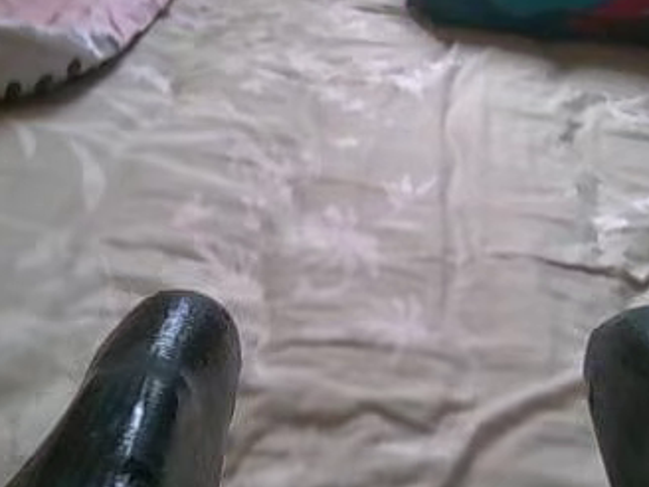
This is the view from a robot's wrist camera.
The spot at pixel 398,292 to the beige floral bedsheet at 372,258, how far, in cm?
Close to 4.4 cm.
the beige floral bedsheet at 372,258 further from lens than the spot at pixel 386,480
Yes.
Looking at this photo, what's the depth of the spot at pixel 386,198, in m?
Roughly 0.694 m from the viewpoint.
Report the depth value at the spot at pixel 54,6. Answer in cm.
It's roughly 87.2 cm from the lens.
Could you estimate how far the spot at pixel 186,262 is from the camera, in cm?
Approximately 58.2 cm.
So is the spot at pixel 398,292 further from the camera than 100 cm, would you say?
No.
